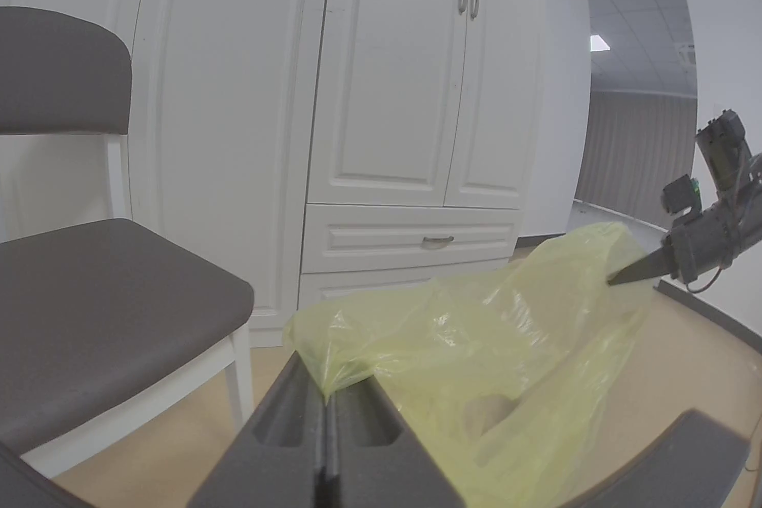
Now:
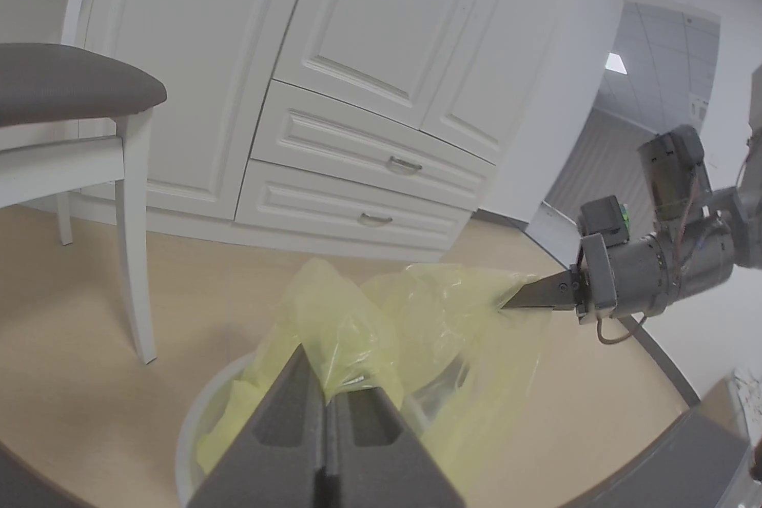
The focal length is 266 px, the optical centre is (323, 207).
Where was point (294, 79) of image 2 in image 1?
[325, 199]
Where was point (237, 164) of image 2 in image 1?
[290, 280]
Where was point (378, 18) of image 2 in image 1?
[386, 123]
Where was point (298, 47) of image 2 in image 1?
[323, 171]
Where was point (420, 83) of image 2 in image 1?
[435, 166]
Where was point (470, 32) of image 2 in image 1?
[467, 104]
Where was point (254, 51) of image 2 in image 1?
[286, 184]
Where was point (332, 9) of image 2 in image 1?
[344, 129]
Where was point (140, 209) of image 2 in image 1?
[247, 372]
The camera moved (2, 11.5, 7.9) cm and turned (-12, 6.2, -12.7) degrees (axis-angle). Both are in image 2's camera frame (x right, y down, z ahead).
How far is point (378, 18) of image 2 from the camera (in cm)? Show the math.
Same point in image 1: (386, 123)
Lens distortion: too large to triangulate
Depth ≈ 49.7 cm
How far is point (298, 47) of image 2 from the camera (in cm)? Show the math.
Same point in image 1: (323, 171)
Lens distortion: too large to triangulate
Depth ≈ 49.4 cm
